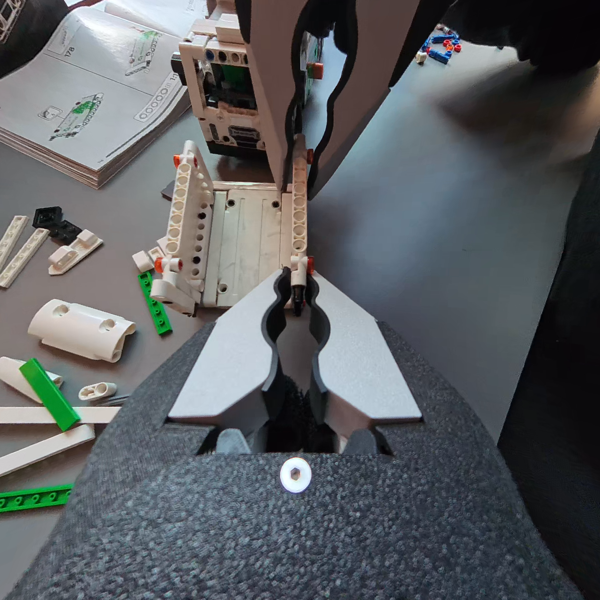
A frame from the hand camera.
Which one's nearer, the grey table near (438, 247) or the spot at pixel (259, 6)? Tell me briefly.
the spot at pixel (259, 6)

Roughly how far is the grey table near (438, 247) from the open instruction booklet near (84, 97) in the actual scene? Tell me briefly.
Best guess: 34.7 cm.

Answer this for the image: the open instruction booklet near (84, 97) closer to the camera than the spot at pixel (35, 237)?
No.

